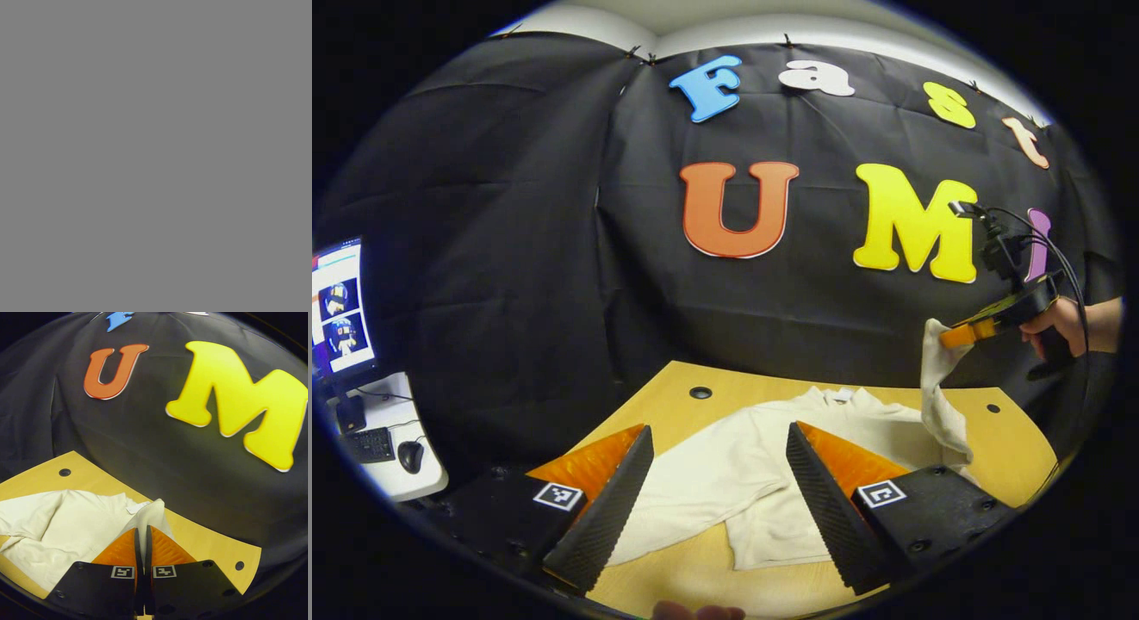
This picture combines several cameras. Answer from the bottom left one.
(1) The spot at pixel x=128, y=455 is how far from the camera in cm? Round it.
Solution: Around 48 centimeters.
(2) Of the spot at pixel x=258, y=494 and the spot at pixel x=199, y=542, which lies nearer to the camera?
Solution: The spot at pixel x=258, y=494 is closer to the camera.
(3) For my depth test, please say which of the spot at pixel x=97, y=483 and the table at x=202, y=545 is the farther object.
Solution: The spot at pixel x=97, y=483 is more distant.
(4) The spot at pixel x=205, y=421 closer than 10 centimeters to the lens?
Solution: No.
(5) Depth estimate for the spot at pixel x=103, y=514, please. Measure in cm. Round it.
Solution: Estimated at 38 centimeters.
